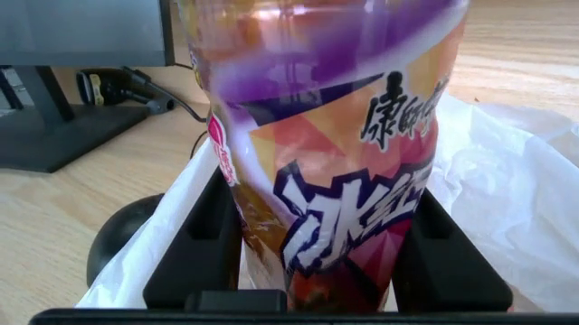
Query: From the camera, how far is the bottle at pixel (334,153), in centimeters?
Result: Relative to the camera, the bottle at pixel (334,153) sits at a depth of 6.1 centimeters.
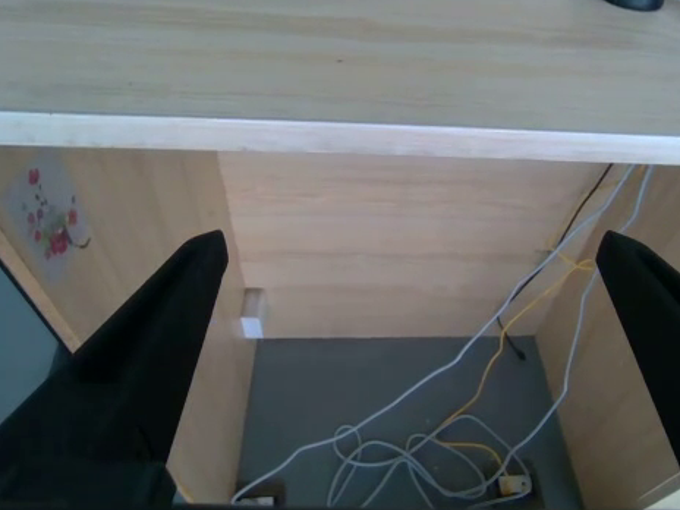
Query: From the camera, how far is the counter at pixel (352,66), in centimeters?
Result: Relative to the camera, the counter at pixel (352,66) sits at a depth of 27.0 centimeters.
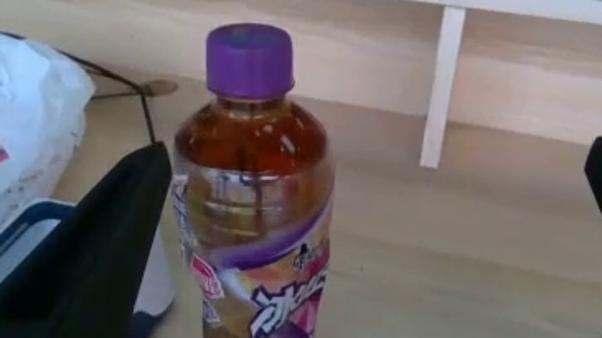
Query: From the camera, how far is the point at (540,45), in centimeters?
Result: Relative to the camera, the point at (540,45) sits at a depth of 53.1 centimeters.
